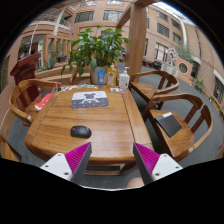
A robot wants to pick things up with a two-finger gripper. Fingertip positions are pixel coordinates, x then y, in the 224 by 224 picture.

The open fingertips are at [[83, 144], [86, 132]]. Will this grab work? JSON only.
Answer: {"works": false, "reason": "finger_hits_object"}

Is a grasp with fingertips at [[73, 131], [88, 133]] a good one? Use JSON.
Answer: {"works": false, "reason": "too_narrow"}

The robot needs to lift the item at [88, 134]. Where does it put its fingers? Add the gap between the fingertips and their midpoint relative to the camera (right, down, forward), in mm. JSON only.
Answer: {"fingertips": [[78, 140], [82, 125]], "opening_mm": 89, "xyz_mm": [-143, 94, 370]}

